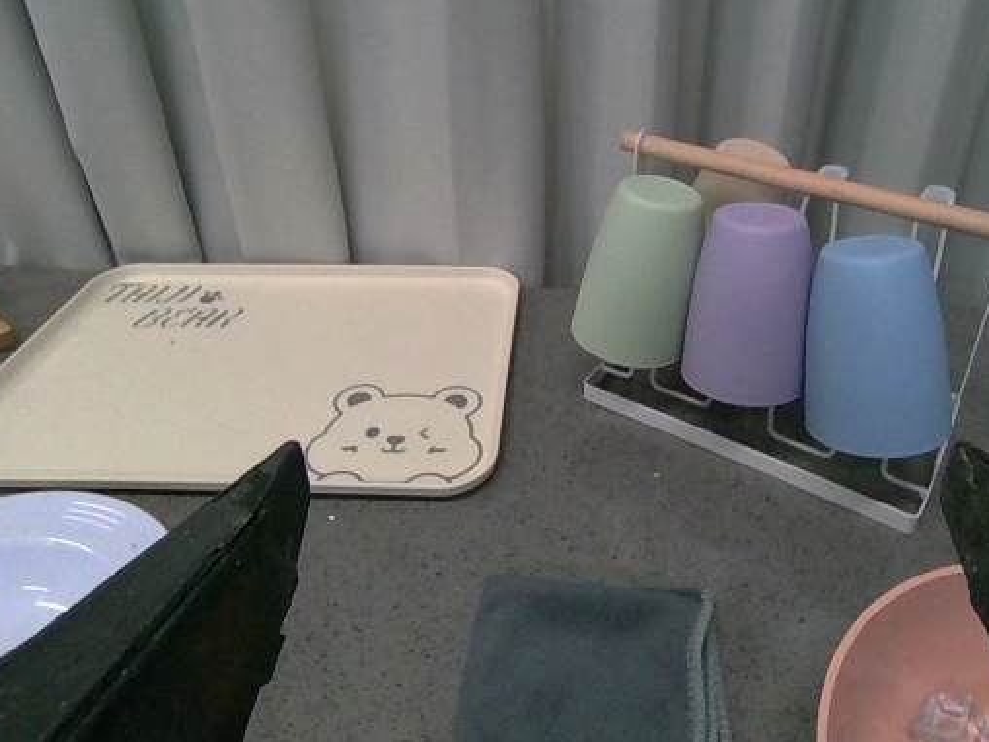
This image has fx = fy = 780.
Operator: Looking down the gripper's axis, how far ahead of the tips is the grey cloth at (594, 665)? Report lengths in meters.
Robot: The grey cloth at (594, 665) is 0.150 m ahead.
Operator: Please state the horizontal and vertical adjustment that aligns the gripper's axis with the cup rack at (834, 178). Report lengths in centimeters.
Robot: Move 15.9 cm right and 10.1 cm down.
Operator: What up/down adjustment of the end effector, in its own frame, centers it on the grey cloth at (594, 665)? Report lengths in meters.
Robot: The gripper should go 0.267 m down.
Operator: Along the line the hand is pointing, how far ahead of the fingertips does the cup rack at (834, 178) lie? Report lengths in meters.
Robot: 0.349 m from the fingertips.
